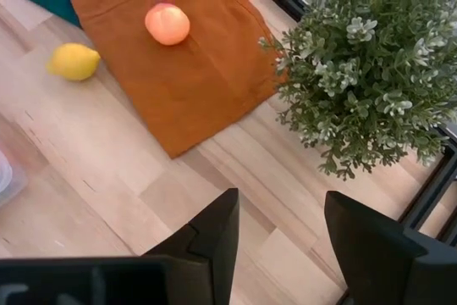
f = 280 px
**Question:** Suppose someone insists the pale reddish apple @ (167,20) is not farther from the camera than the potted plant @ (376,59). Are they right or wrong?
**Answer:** Wrong.

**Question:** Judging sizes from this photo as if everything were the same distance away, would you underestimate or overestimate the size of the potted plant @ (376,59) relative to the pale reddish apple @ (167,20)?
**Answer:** Overestimate.

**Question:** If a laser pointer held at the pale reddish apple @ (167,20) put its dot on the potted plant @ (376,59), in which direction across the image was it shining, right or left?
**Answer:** Right.

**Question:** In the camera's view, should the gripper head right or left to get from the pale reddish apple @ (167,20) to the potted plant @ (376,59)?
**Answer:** Right.

